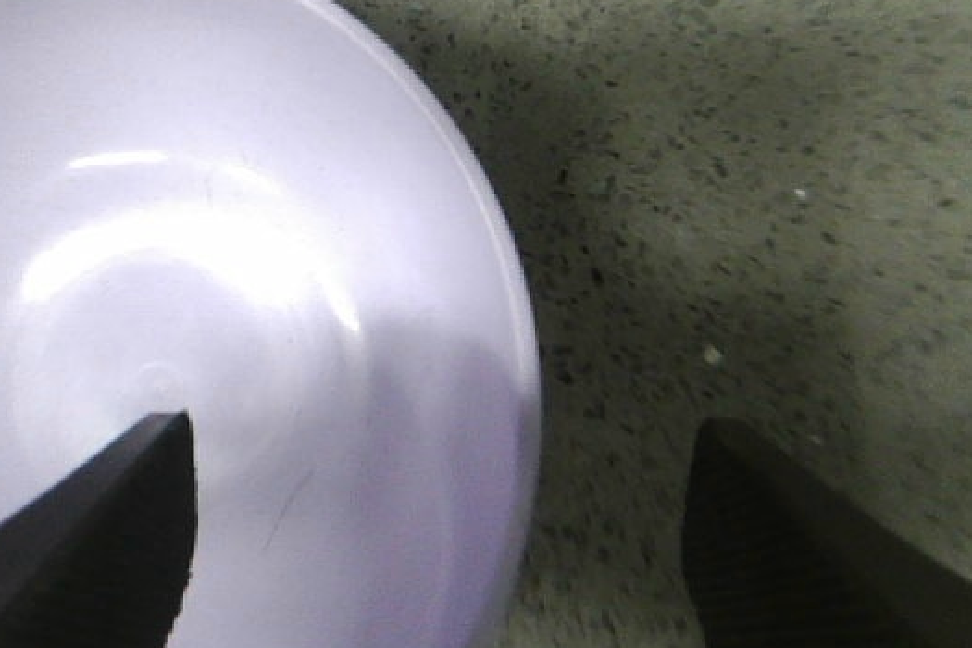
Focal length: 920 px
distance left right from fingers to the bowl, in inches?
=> 2.1 inches left.
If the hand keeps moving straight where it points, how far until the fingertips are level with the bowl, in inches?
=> 2.6 inches.
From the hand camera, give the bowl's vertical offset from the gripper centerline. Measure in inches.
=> 0.8 inches up.
